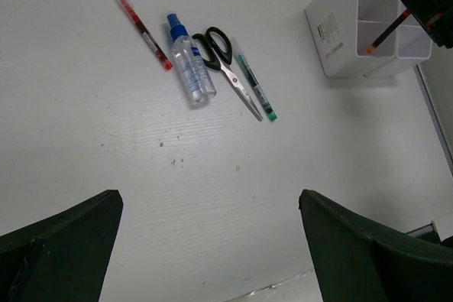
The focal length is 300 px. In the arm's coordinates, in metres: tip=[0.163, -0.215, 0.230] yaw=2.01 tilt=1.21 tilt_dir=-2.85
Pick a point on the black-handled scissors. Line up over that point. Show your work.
Black-handled scissors: at (218, 61)
Where the gripper would land: (146, 229)
Offset right in the image ≈ 0.084 m
Offset up in the image ≈ 0.241 m
Image right, in the arm's axes = (cos(yaw), sin(yaw)) = (cos(2.01), sin(2.01)) = (-0.425, 0.905)
Image up, in the arm's axes = (-sin(yaw), cos(yaw)) = (-0.905, -0.425)
Move = offset right * image right + offset up * image up = 0.084 * (-0.425, 0.905) + 0.241 * (-0.905, -0.425) = (-0.254, -0.026) m
Target = tip + move = (0.163, -0.215) + (-0.254, -0.026) = (-0.091, -0.241) m
Length of the move = sqrt((-0.254)^2 + (-0.026)^2) = 0.255 m
Lined up to begin with (within 0.02 m)? 0.255 >= 0.02, so no
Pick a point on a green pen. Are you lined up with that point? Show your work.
Green pen: at (239, 55)
Where the gripper would land: (146, 229)
Offset right in the image ≈ 0.119 m
Offset up in the image ≈ 0.262 m
Image right, in the arm's axes = (cos(yaw), sin(yaw)) = (cos(2.01), sin(2.01)) = (-0.425, 0.905)
Image up, in the arm's axes = (-sin(yaw), cos(yaw)) = (-0.905, -0.425)
Move = offset right * image right + offset up * image up = 0.119 * (-0.425, 0.905) + 0.262 * (-0.905, -0.425) = (-0.288, -0.004) m
Target = tip + move = (0.163, -0.215) + (-0.288, -0.004) = (-0.125, -0.219) m
Length of the move = sqrt((-0.288)^2 + (-0.004)^2) = 0.288 m
Lined up (within 0.02 m)? 0.288 >= 0.02, so no
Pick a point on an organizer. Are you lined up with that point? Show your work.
Organizer: at (351, 11)
Where the gripper would land: (146, 229)
Offset right in the image ≈ 0.269 m
Offset up in the image ≈ 0.322 m
Image right, in the arm's axes = (cos(yaw), sin(yaw)) = (cos(2.01), sin(2.01)) = (-0.425, 0.905)
Image up, in the arm's axes = (-sin(yaw), cos(yaw)) = (-0.905, -0.425)
Move = offset right * image right + offset up * image up = 0.269 * (-0.425, 0.905) + 0.322 * (-0.905, -0.425) = (-0.406, 0.107) m
Target = tip + move = (0.163, -0.215) + (-0.406, 0.107) = (-0.243, -0.108) m
Length of the move = sqrt((-0.406)^2 + 0.107^2) = 0.420 m
Lined up (within 0.02 m)? 0.420 >= 0.02, so no
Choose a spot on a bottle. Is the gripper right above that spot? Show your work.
Bottle: at (190, 65)
Where the gripper would land: (146, 229)
Offset right in the image ≈ 0.039 m
Offset up in the image ≈ 0.212 m
Image right, in the arm's axes = (cos(yaw), sin(yaw)) = (cos(2.01), sin(2.01)) = (-0.425, 0.905)
Image up, in the arm's axes = (-sin(yaw), cos(yaw)) = (-0.905, -0.425)
Move = offset right * image right + offset up * image up = 0.039 * (-0.425, 0.905) + 0.212 * (-0.905, -0.425) = (-0.208, -0.055) m
Target = tip + move = (0.163, -0.215) + (-0.208, -0.055) = (-0.045, -0.270) m
Length of the move = sqrt((-0.208)^2 + (-0.055)^2) = 0.215 m
Lined up (within 0.02 m)? 0.215 >= 0.02, so no
